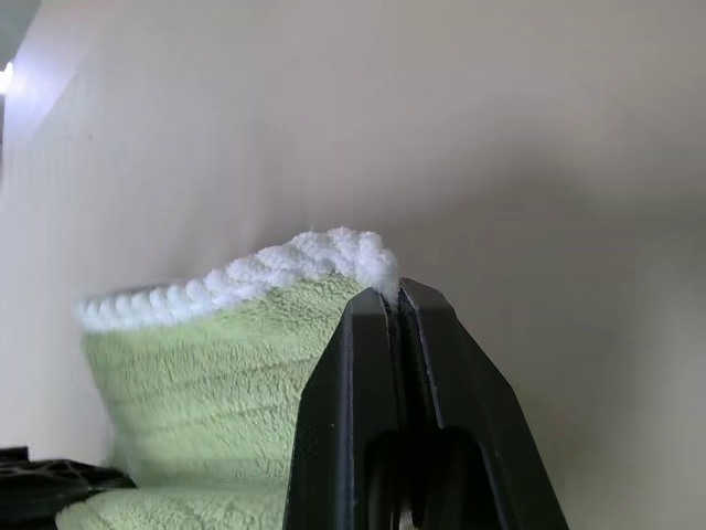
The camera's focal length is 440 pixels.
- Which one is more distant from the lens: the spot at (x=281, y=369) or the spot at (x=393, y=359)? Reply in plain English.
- The spot at (x=281, y=369) is further away.
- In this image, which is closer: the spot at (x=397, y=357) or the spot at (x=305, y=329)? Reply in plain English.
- Looks like the spot at (x=397, y=357).
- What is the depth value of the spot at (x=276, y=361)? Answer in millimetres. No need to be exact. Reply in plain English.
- I'd estimate 113 mm.
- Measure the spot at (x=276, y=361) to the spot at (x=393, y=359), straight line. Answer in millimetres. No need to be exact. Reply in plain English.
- Estimated: 48 mm.
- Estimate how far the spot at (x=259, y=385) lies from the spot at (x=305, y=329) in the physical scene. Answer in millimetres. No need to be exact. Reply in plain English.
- Close to 22 mm.
